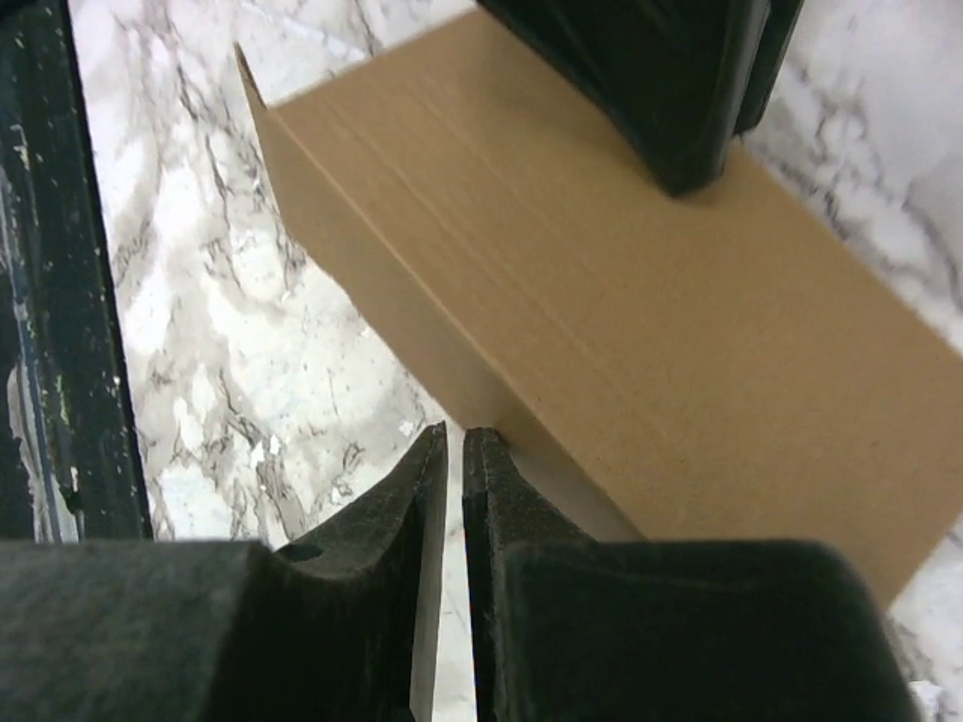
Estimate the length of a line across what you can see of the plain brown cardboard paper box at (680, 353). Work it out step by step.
True size ≈ 16.7 cm
Edges: (348, 74), (923, 557)
Size in pixels = √((923 - 348)² + (557 - 74)²) = 751 px
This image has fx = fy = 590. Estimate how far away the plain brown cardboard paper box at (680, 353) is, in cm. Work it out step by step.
Depth = focal length × true size / size in pixels = 590 × 16.7 / 751 = 13.1 cm
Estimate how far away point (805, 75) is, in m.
0.192
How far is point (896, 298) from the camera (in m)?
0.135
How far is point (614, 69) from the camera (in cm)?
12.3
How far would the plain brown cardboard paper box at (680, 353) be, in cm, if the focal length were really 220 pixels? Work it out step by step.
Depth = focal length × true size / size in pixels = 220 × 16.7 / 751 = 4.9 cm
